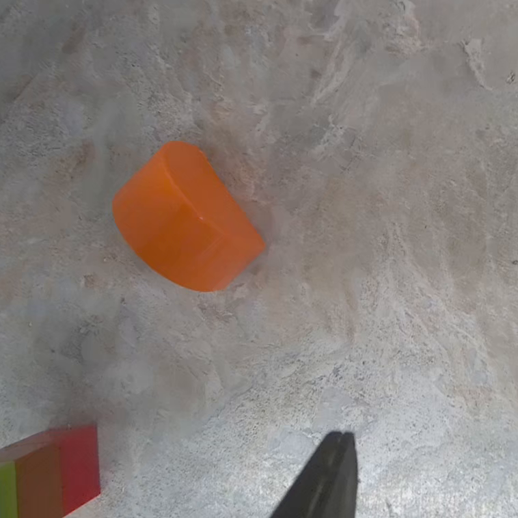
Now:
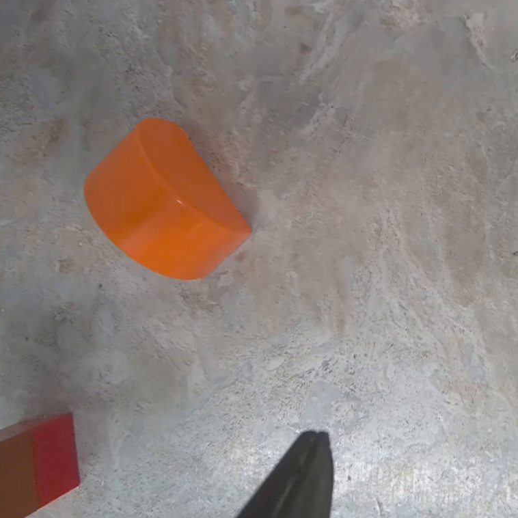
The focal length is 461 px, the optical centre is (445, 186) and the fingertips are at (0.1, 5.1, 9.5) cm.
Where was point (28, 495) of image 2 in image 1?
[54, 502]
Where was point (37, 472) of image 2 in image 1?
[63, 480]
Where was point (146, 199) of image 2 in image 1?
[170, 216]
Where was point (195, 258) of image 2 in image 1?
[213, 271]
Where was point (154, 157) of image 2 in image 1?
[177, 177]
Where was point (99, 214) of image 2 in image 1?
[126, 231]
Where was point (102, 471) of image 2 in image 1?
[123, 477]
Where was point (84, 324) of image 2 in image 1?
[107, 336]
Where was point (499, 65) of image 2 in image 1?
[496, 87]
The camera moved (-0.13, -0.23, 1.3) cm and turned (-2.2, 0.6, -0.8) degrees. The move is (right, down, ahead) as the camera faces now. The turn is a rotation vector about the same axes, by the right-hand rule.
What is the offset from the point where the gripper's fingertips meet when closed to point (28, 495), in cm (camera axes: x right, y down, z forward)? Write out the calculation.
Match in image 1: (54, 502)
Lens distortion: small
Corrected for the turn = (54, 502) rotated by (2.2, -0.6, 0.8) degrees = (51, 474)
Parallax in x = 51 − 28 = 23 px
Pixels from centre = 51 − 445 = -394 px
Depth = (focal length × move right − pixels from centre × move ahead) ÷ parallax = (461 × (-0.13) − (-394) × 1.3) ÷ 23 = (-59.93 − (-512.2)) ÷ 23 = 452.27 ÷ 23 = 19.7 cm
Right of the camera ≈ -17.9 cm
Down from the camera ≈ 12.3 cm
Offset = (right, down, depth) − fingertips = (-17.9, 12.3, 19.7) − (0.1, 5.1, 9.5) = (-18.0, 7.2, 10.2) cm
If I closed now, would that point be between the fingertips? no
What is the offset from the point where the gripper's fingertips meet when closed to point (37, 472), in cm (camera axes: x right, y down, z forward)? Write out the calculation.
Match in image 1: (63, 480)
Lens distortion: small
Corrected for the turn = (63, 480) rotated by (2.2, -0.6, 0.8) degrees = (60, 453)
Parallax in x = 60 − 37 = 23 px
Pixels from centre = 60 − 445 = -385 px
Depth = (focal length × move right − pixels from centre × move ahead) ÷ parallax = (461 × (-0.13) − (-385) × 1.3) ÷ 23 = (-59.93 − (-500.5)) ÷ 23 = 440.57 ÷ 23 = 19.2 cm
Right of the camera ≈ -17.1 cm
Down from the camera ≈ 11.1 cm
Offset = (right, down, depth) − fingertips = (-17.1, 11.1, 19.2) − (0.1, 5.1, 9.5) = (-17.2, 6.0, 9.7) cm
If I closed now, would that point be between the fingertips? no
